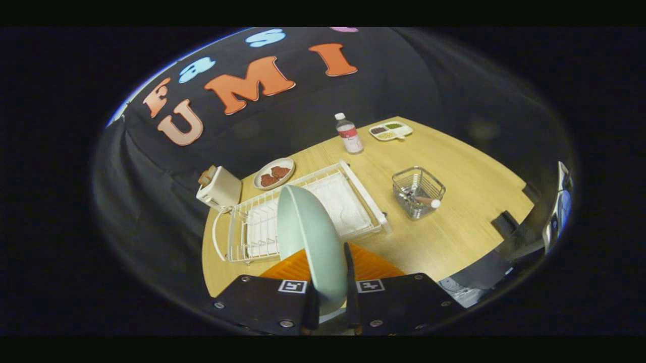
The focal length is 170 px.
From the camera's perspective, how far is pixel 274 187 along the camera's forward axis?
22.98 inches

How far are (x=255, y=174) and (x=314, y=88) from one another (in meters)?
0.524

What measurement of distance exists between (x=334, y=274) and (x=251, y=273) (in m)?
0.414

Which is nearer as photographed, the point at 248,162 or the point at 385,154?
the point at 385,154

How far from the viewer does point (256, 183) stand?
62.9 centimetres

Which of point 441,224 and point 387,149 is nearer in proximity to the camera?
point 441,224

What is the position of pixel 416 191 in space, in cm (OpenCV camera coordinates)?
(21.0, 0.9, 34.9)

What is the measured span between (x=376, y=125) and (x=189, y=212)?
4.071 ft

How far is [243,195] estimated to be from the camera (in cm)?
64.1

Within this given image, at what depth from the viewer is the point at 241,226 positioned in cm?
50.9

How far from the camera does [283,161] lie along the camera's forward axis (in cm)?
68.8

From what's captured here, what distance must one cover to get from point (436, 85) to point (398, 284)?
3.362 ft

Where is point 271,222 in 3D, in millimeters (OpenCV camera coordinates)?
(-168, 120, 473)

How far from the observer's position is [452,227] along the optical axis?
27.7cm

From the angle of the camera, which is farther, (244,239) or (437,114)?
(437,114)

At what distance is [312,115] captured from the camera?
669 mm

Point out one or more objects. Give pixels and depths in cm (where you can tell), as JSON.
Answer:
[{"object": "pale green plate", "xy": [309, 241], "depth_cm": 9.3}, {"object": "bottle", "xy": [348, 133], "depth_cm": 48.9}, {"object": "white dish rack", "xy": [343, 203], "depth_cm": 43.1}, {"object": "wire basket", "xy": [419, 191]}, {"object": "divided tray", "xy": [390, 130], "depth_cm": 56.2}, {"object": "counter", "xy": [454, 237], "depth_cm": 26.0}]

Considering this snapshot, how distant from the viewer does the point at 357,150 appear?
1.773 feet
